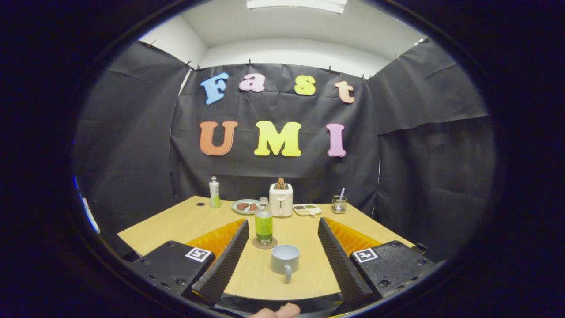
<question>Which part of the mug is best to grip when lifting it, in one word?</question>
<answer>Handle</answer>
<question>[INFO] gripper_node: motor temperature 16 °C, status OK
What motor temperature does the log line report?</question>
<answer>16 °C</answer>
<question>If I'm looking through this camera, how far away is the green juice bottle at pixel [264, 226]? Use centimeters. Tell me briefly.</question>
<answer>43.9 cm from the camera.</answer>
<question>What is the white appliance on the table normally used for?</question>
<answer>It is used for toasting slices of bread.</answer>
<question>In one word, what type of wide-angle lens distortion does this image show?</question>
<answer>Fisheye</answer>
